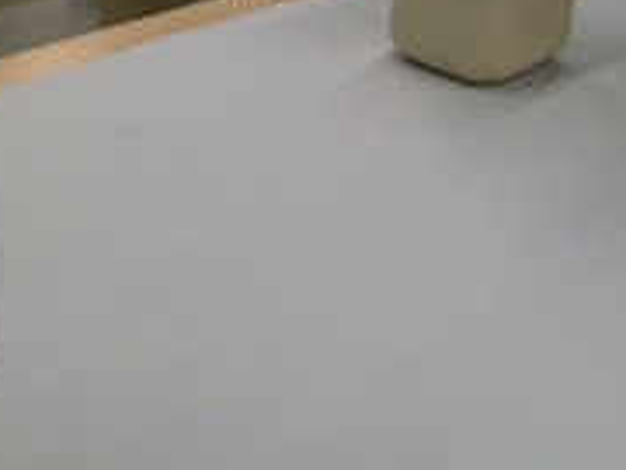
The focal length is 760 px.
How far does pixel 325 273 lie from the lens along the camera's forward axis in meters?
0.277

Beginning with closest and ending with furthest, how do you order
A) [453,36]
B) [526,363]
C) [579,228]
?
[526,363] < [579,228] < [453,36]

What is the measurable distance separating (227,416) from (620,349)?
0.125 m

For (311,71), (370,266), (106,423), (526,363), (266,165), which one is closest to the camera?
(106,423)

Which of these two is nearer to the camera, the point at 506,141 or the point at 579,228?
the point at 579,228

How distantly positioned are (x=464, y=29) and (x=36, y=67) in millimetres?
268

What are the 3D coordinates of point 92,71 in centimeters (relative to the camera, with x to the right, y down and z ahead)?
(-12.9, -9.6, 42.6)

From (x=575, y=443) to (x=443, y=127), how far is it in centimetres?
18.7

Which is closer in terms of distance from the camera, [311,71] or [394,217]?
[394,217]

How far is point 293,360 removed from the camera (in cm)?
24.2

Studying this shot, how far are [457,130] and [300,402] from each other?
18.7 cm

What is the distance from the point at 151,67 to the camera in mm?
428

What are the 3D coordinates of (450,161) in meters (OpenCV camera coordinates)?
(0.060, -0.033, 0.343)

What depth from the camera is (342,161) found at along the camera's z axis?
34.3 cm

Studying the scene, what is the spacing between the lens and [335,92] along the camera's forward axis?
402 mm

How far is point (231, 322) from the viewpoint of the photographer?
0.256m

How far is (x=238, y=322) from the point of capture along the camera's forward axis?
0.256 metres

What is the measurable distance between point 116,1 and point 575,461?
5.030 ft

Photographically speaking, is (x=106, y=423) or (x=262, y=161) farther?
(x=262, y=161)

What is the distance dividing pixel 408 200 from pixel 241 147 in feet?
0.277

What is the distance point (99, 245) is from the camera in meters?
0.288

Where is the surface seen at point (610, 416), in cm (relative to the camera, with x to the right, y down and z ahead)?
(8.3, 5.1, 22.7)

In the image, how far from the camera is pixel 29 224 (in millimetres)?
299
